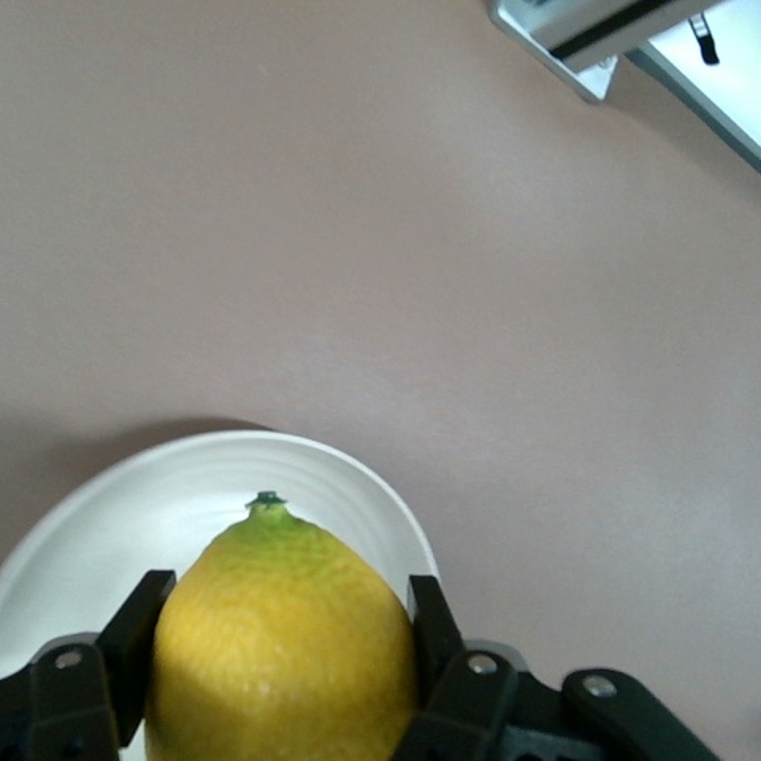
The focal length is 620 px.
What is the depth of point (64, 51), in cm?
22.6
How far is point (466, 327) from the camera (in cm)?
31.0
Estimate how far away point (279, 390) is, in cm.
27.0
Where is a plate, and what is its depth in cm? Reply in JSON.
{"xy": [151, 511], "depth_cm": 24.1}
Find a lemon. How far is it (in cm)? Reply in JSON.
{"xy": [284, 641], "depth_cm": 11.1}
